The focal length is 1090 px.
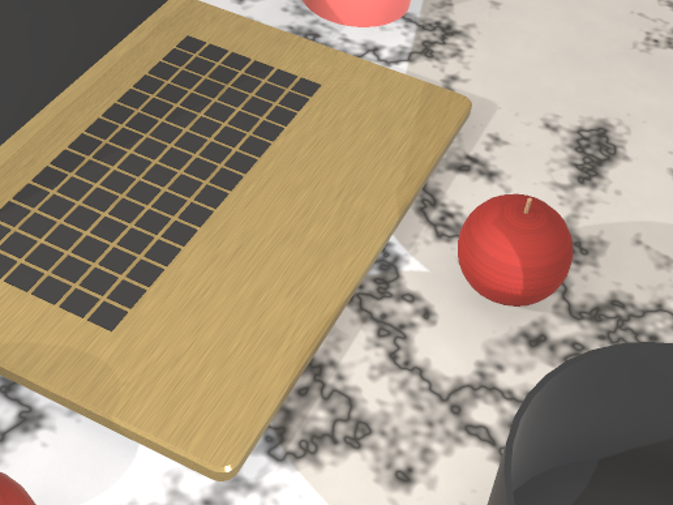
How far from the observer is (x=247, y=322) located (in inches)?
24.16

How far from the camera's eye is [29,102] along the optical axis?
70.3 centimetres

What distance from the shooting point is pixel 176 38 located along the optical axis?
79.6 centimetres

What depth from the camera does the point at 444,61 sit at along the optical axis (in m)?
0.83

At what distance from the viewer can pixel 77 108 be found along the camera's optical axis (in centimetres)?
72.9

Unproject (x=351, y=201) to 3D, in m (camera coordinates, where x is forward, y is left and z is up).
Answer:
(0.691, -0.010, 0.032)

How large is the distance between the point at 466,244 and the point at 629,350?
140 mm

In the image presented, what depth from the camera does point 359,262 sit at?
25.77 inches

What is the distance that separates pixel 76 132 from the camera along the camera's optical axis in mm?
712

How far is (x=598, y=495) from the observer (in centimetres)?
56.8

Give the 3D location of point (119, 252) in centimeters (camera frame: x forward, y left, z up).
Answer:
(64.0, 12.8, 0.0)

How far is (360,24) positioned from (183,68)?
0.16m

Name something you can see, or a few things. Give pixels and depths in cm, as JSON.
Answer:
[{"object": "laptop", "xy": [77, 129], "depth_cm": 71.4}]
